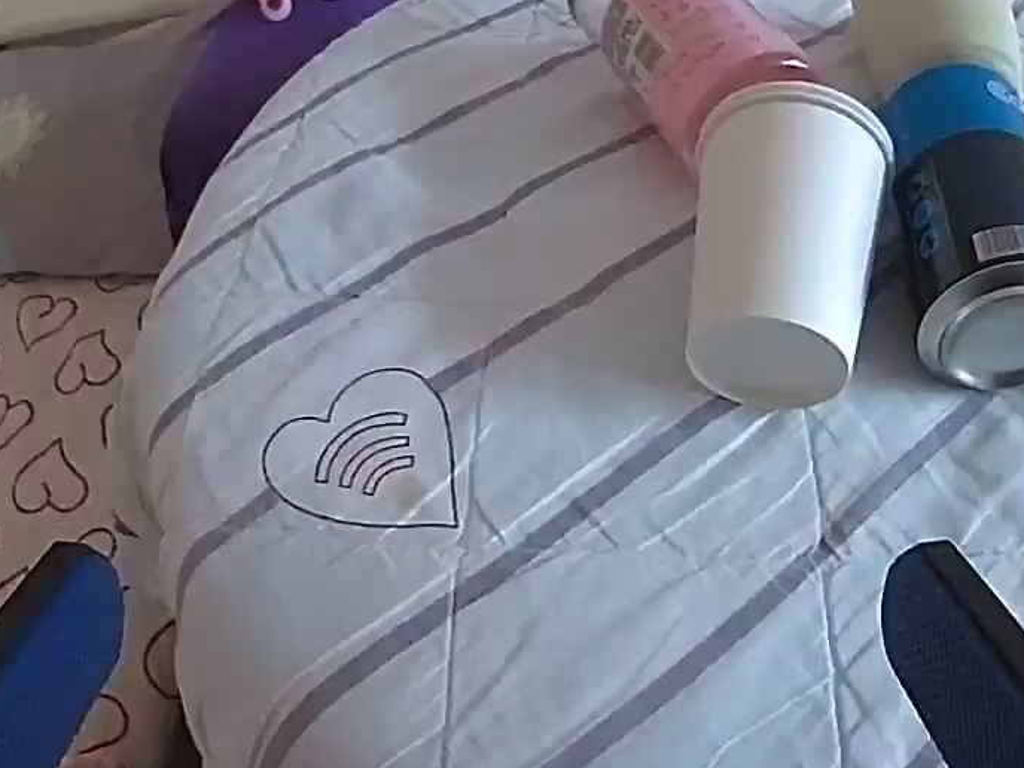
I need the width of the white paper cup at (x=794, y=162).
5.7 centimetres

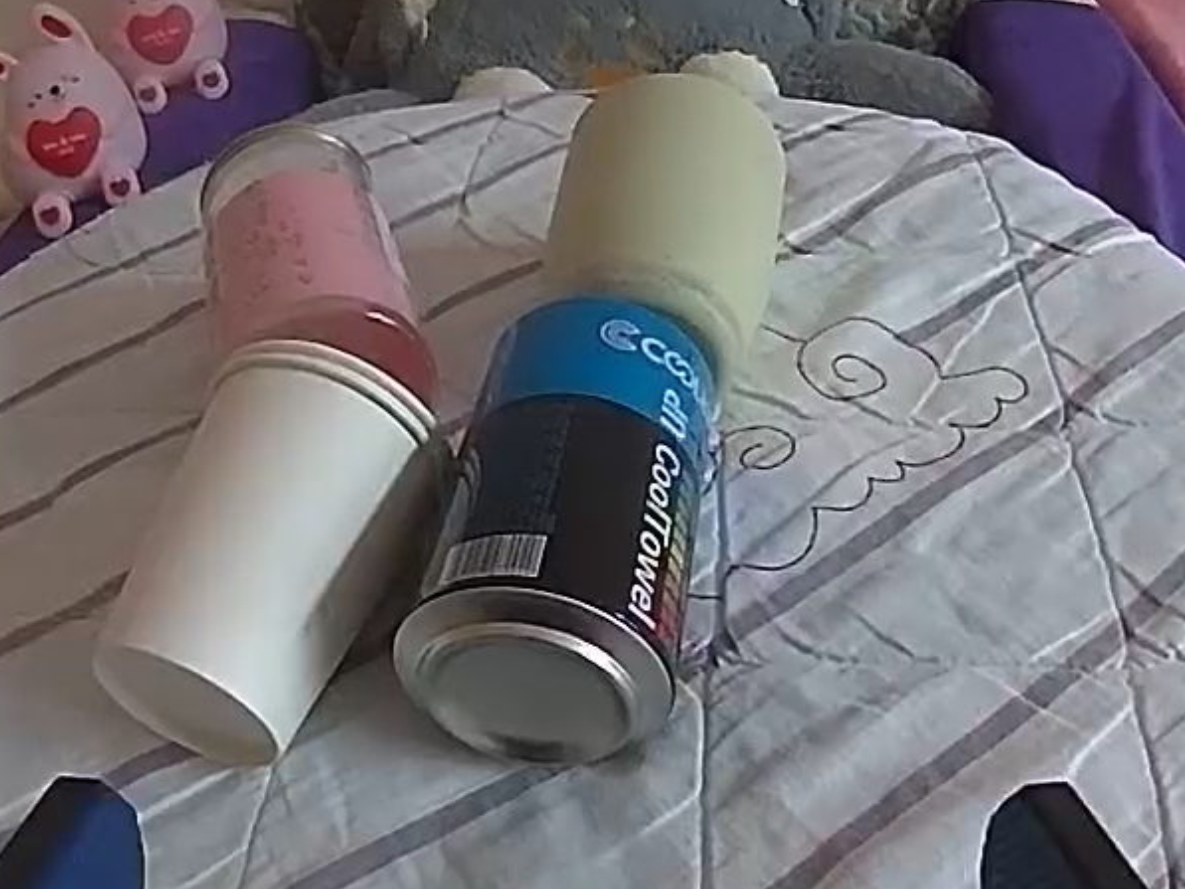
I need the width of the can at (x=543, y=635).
5.7 centimetres

